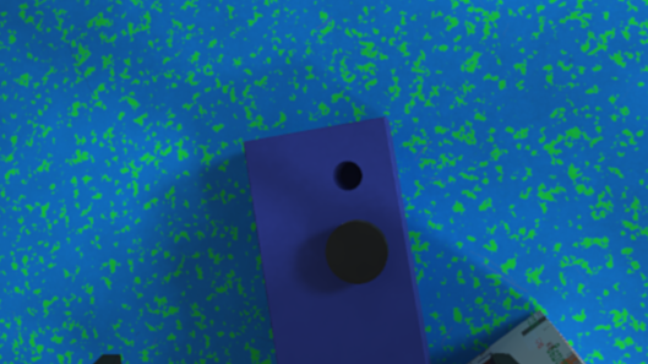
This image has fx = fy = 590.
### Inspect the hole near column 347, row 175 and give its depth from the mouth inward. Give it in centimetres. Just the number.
1.9

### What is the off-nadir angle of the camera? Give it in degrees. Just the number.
10

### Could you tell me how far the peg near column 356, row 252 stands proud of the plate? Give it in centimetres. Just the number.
0.7

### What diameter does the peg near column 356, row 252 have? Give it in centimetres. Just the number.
2.0

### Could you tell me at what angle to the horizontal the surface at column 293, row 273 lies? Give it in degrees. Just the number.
0

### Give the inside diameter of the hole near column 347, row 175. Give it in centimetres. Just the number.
1.0

